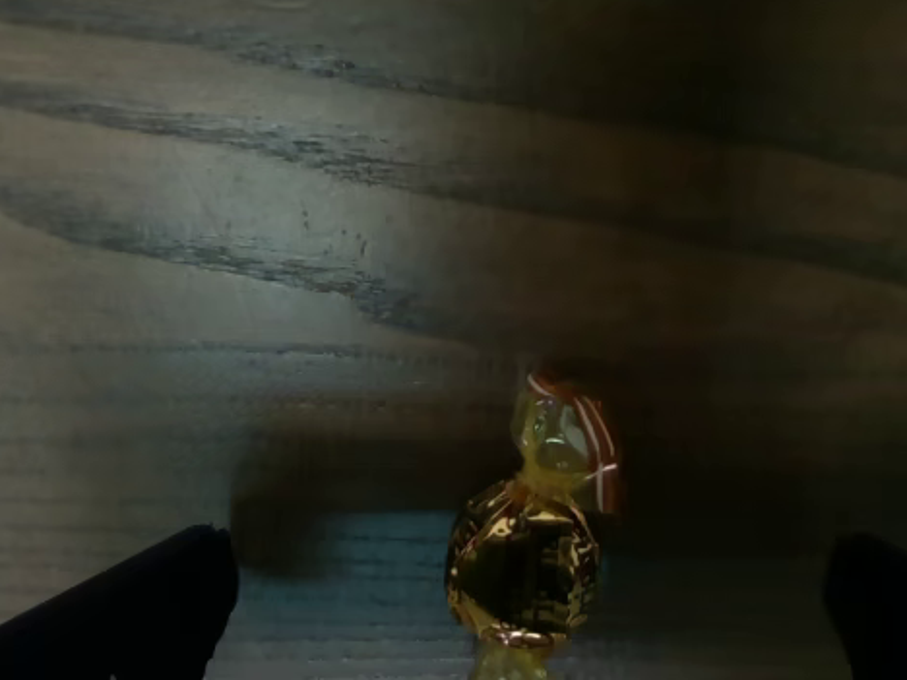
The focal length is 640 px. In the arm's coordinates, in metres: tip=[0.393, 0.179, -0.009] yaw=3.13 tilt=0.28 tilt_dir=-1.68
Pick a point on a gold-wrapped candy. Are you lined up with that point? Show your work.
Gold-wrapped candy: pixel (526, 553)
Going straight down, the gripper lands at: (538, 532)
Offset right in the picture ≈ -0.002 m
Offset up in the picture ≈ 0.003 m
Picture right, in the arm's axes = (cos(yaw), sin(yaw)) = (cos(3.13), sin(3.13)) = (-1.000, 0.012)
Picture up, in the arm's axes = (-sin(yaw), cos(yaw)) = (-0.012, -1.000)
Move = offset right · picture right + offset up · picture up = -0.002 · (-1.000, 0.012) + 0.003 · (-0.012, -1.000) = (0.002, -0.003) m
Goal = tip + move = (0.393, 0.179) + (0.002, -0.003) = (0.395, 0.176) m
Distance to move = √(0.002² + (-0.003)²) = 0.004 m
Lined up (within 0.02 m)? 0.004 < 0.02, so yes
